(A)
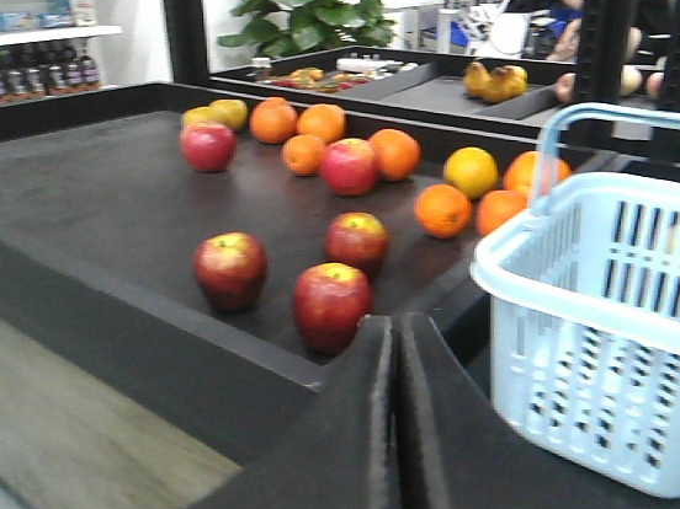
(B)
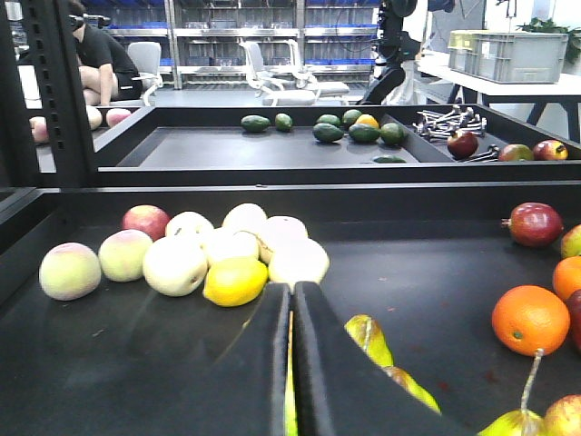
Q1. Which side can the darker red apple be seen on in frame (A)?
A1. Left

